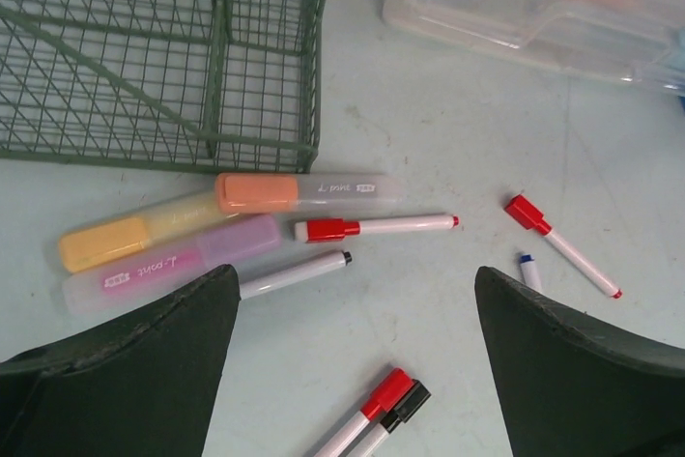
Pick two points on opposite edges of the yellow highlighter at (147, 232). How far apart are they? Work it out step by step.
Physical span ≈ 2.2 cm
Endpoints: (140, 210), (152, 246)
Span in pixels = sqrt((152 - 140)^2 + (246 - 210)^2) = 38 px
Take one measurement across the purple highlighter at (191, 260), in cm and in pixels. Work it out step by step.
Physical span ≈ 11.8 cm
Endpoints: (67, 303), (279, 231)
Span in pixels = sqrt((279 - 67)^2 + (303 - 231)^2) = 224 px
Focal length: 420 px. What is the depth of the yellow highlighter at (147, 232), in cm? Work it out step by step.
Depth = focal length * physical span / span in pixels = 420 * 2.2 / 38 = 24.3 cm
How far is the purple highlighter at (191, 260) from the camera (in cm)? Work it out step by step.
Depth = focal length * physical span / span in pixels = 420 * 11.8 / 224 = 22.1 cm
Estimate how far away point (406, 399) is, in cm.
24.3
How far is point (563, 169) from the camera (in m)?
0.328
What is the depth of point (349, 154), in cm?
29.0
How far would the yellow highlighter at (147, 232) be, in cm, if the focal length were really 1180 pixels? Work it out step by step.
Depth = focal length * physical span / span in pixels = 1180 * 2.2 / 38 = 68.3 cm
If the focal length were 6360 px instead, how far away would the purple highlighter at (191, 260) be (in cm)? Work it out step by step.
Depth = focal length * physical span / span in pixels = 6360 * 11.8 / 224 = 335.0 cm
